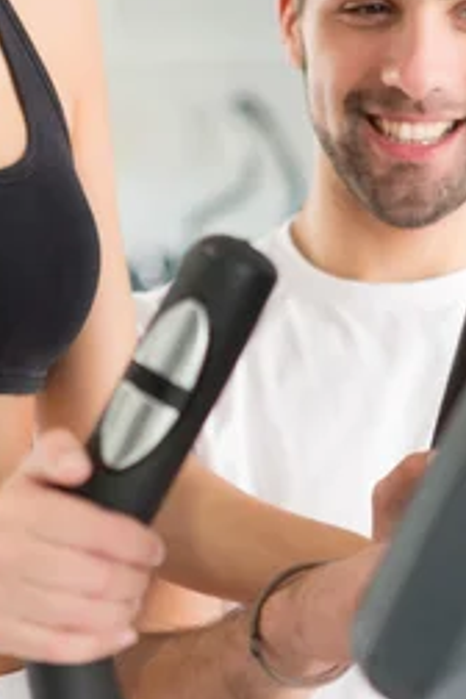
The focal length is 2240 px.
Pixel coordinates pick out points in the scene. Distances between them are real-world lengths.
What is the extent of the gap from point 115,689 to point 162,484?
0.08 m

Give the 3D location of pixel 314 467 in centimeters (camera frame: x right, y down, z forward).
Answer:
(6, 9, 179)

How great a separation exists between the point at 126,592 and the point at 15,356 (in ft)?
1.85

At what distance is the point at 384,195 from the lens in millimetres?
1828

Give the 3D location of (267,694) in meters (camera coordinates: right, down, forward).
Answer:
(0.02, 0.20, 1.28)

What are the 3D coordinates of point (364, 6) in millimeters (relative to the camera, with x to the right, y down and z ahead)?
(108, -282, 1841)

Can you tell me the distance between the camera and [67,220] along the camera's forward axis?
135 centimetres

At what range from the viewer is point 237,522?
1313 mm

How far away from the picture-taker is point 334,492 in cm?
177

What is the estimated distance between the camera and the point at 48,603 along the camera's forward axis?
2.65 ft

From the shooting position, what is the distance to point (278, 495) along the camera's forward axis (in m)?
1.79

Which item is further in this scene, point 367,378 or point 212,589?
point 367,378

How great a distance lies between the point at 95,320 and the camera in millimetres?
1474

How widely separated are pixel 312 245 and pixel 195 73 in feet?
5.89

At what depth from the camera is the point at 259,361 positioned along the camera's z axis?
1.84 metres

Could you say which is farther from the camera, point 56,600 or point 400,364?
point 400,364

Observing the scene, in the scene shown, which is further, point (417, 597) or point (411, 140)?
point (411, 140)

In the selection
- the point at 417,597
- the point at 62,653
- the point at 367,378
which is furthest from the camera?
the point at 367,378

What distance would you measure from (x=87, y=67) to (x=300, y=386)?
0.41 metres

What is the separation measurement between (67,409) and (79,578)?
0.70 m

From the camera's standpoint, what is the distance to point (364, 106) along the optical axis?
1.84 meters

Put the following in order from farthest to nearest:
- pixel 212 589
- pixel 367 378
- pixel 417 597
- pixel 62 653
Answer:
pixel 367 378 > pixel 212 589 > pixel 62 653 > pixel 417 597

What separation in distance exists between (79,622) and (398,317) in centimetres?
105
